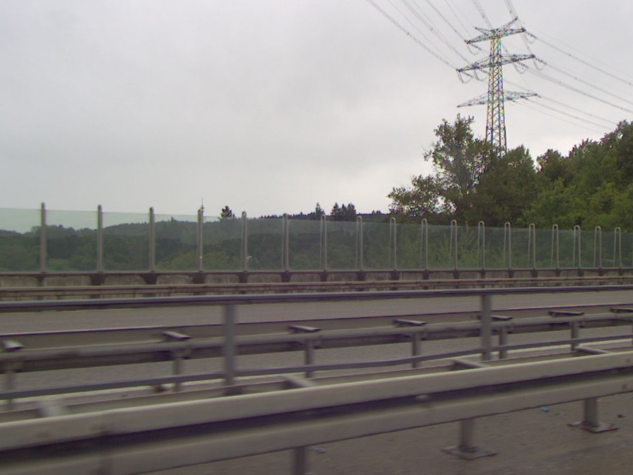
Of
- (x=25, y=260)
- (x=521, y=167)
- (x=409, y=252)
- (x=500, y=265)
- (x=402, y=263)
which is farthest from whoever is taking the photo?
(x=521, y=167)

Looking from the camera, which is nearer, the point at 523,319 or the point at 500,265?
the point at 523,319

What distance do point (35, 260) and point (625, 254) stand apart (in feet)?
130

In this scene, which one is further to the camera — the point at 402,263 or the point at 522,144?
the point at 522,144

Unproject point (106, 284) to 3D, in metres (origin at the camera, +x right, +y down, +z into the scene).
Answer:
(-7.65, 1.66, 22.62)

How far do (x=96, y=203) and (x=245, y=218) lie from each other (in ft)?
20.5

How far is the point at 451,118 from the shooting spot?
209ft

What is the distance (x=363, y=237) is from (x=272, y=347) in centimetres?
2382

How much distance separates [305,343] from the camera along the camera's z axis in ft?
20.1

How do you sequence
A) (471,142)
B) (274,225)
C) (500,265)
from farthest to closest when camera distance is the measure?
(471,142), (500,265), (274,225)

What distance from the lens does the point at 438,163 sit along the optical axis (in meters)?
67.8

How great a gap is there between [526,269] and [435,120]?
1311 inches

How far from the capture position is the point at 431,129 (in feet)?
216

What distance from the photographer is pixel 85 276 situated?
23346mm

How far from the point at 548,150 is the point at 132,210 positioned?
61477 mm

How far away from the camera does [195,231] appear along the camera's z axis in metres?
25.7

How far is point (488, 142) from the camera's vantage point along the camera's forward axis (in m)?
61.4

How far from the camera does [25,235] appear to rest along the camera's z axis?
22553 mm

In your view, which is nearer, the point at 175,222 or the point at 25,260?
the point at 25,260

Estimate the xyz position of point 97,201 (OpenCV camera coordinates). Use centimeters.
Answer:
(-839, -131, 2388)

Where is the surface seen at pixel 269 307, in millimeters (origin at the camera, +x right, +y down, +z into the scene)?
(-1469, 2111, 19458)

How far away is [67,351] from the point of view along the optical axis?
195 inches

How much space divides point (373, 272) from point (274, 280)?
600 cm
